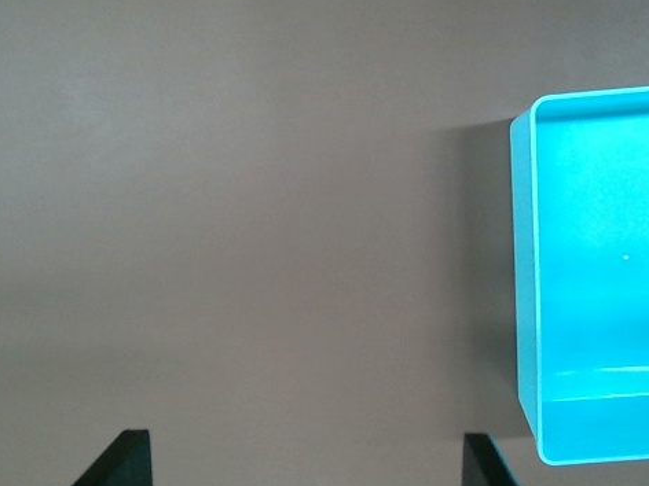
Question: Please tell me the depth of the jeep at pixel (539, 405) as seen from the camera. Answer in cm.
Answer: not in frame

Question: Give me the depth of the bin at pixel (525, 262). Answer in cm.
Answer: approximately 45.8 cm

